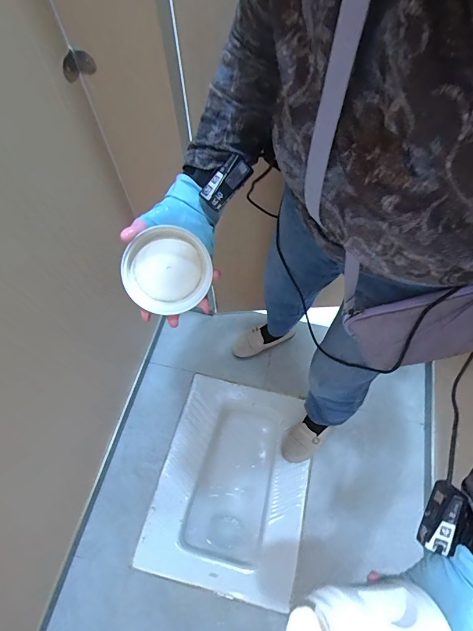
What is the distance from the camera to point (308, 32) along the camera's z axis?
244 mm

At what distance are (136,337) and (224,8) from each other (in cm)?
89.6

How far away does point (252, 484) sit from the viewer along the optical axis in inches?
45.24

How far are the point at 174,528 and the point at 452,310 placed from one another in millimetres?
994

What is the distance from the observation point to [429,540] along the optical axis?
372mm

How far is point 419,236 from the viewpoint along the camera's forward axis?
0.810 ft

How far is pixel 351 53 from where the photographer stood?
210 millimetres

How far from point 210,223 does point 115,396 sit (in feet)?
2.803

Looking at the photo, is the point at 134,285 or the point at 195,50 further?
the point at 195,50

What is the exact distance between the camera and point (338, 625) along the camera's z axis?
1.100ft

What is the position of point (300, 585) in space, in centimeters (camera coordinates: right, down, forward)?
(17.2, 73.1, 95.5)

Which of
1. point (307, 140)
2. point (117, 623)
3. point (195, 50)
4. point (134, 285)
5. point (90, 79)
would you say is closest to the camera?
point (307, 140)

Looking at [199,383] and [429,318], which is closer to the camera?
[429,318]

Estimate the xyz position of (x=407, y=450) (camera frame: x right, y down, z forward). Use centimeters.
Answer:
(54.1, 42.7, 111.7)

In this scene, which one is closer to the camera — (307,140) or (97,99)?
(307,140)

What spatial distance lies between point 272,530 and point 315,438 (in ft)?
0.973

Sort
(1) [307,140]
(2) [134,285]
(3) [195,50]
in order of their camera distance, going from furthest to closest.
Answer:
(3) [195,50] → (2) [134,285] → (1) [307,140]

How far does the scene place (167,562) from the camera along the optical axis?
1.009 meters

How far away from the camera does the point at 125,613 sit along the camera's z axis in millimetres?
946

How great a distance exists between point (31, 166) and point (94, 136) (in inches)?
7.06

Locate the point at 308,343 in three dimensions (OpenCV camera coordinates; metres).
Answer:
(0.249, 0.096, 1.225)

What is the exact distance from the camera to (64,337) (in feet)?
2.996

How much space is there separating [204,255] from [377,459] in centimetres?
99.3
